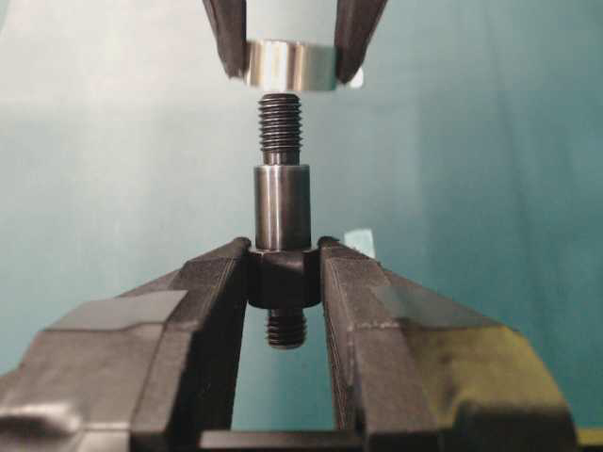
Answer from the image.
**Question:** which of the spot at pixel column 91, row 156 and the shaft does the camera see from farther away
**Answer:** the spot at pixel column 91, row 156

